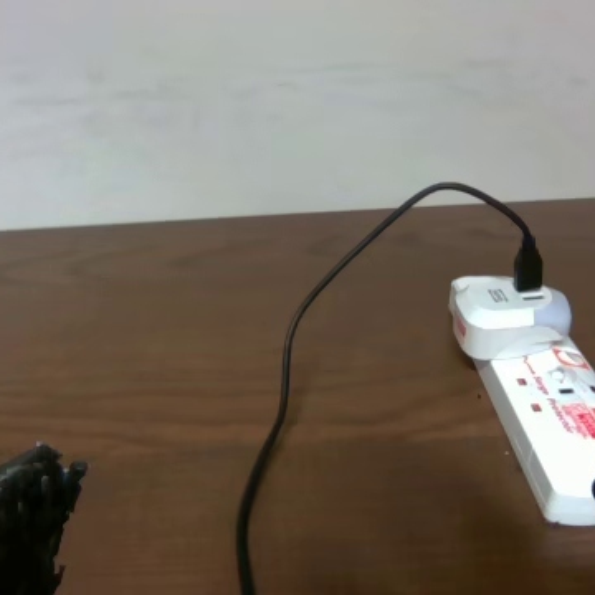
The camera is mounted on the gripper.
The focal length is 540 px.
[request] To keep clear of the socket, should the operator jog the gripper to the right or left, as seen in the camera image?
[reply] Left
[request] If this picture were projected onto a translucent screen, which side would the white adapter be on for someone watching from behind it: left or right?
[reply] Left
